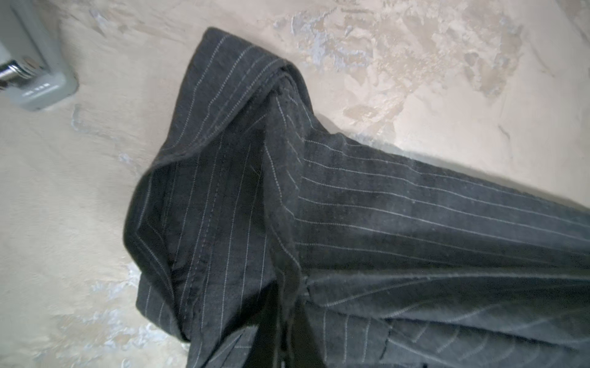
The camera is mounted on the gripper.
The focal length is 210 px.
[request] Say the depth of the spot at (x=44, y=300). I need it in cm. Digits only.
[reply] 12.5
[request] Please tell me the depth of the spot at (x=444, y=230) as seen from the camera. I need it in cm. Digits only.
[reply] 16.7
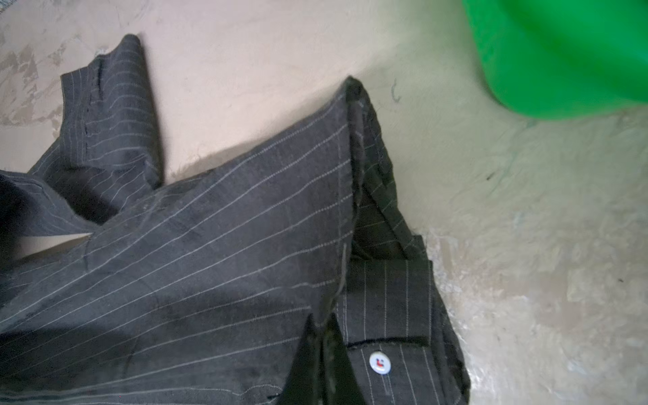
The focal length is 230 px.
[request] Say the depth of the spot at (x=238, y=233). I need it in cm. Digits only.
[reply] 16.2
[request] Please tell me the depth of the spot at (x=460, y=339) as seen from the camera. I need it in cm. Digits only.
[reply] 13.4
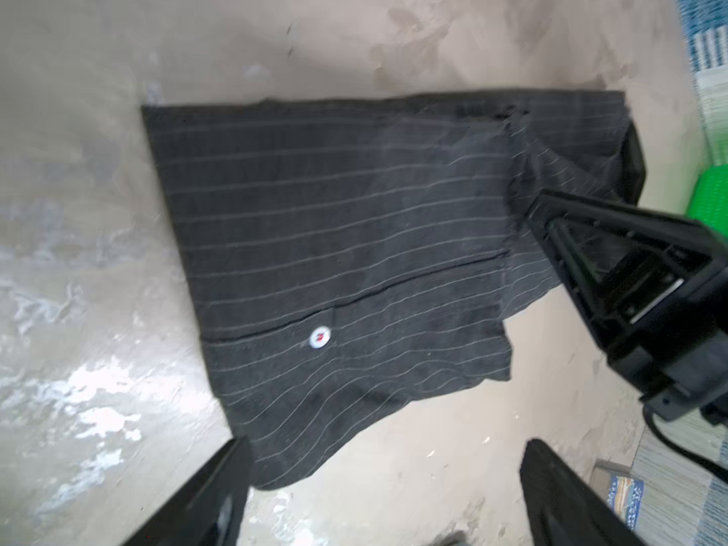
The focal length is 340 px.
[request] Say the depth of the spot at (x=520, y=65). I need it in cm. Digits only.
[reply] 28.5
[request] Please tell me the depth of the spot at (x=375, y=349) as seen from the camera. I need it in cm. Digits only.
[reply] 21.0
